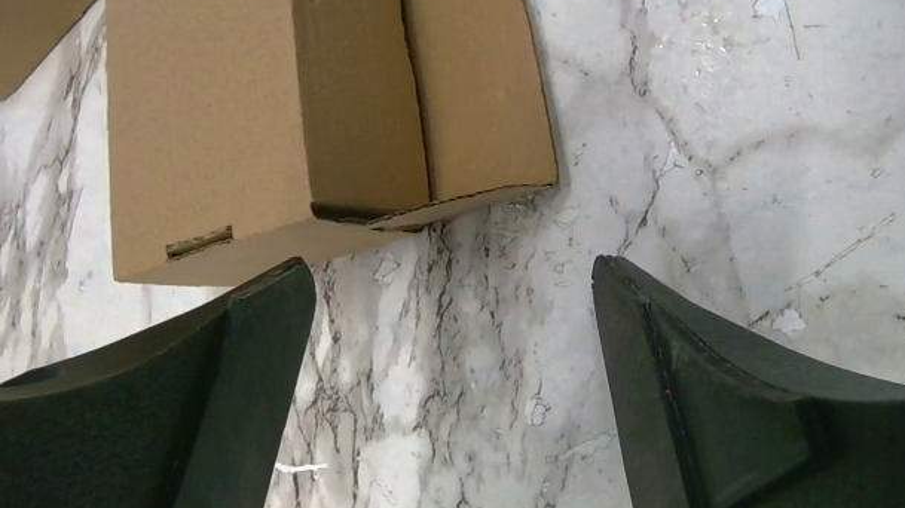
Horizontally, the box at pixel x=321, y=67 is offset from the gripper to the left.
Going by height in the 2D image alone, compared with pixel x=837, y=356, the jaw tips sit higher.
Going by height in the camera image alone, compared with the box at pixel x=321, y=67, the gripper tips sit lower.
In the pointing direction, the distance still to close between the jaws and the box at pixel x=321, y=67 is 52 millimeters.
